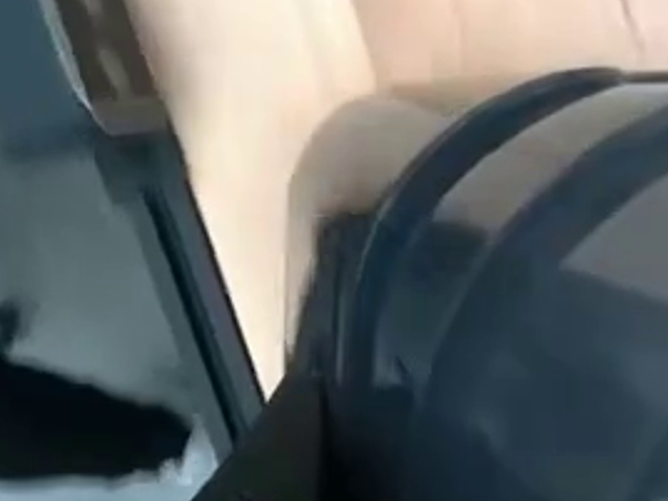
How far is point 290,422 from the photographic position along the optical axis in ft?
0.292

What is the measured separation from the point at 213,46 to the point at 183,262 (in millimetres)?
62

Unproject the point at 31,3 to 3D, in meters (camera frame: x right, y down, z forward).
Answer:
(-0.066, -0.053, 0.171)

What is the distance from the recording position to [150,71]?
221 millimetres

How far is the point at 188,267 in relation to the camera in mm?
234

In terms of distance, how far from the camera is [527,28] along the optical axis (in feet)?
0.683

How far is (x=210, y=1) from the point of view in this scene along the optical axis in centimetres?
21.6

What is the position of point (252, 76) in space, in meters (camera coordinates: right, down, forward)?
(-0.022, -0.047, 0.218)

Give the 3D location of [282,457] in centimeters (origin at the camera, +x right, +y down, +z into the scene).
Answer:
(-0.5, 2.1, 8.0)

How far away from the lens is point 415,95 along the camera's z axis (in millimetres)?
210

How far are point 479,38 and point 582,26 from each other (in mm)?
25

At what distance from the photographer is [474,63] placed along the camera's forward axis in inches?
8.31

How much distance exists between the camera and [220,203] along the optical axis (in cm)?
22.6

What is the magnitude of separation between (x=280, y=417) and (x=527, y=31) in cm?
14.9

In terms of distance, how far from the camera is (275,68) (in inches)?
8.54
